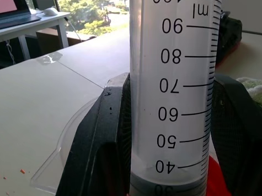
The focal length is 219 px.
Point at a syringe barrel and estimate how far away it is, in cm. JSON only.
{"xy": [171, 77], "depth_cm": 7.1}
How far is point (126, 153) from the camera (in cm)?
6.9
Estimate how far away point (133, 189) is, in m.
0.083
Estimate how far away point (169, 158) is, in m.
0.076
